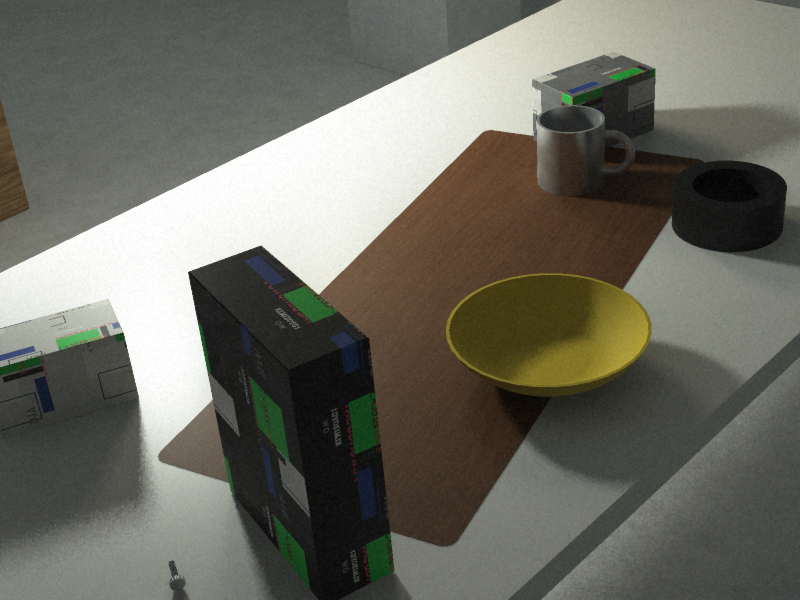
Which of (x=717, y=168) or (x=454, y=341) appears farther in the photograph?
(x=717, y=168)

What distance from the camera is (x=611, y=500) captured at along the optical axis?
98.2cm

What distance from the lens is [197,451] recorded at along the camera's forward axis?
3.523ft

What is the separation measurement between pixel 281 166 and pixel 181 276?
0.27 m

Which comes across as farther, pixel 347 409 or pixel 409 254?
pixel 409 254

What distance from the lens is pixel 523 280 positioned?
1197mm

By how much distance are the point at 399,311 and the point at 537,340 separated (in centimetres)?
14.9

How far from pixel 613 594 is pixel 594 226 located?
0.73 meters

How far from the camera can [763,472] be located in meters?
2.06

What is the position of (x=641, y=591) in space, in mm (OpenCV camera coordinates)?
(359, 433, 1855)

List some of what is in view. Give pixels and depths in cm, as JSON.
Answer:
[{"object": "bowl", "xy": [548, 333], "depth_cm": 117.7}]

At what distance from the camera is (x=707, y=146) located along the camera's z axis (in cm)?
149.3

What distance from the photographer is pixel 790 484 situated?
202.7cm

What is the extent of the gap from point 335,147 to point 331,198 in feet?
0.45

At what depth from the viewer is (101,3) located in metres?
4.33

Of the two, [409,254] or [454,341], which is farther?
[409,254]

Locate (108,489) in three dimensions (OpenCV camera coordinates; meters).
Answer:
(-0.243, 0.158, 1.041)

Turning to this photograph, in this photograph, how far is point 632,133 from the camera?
1.52m
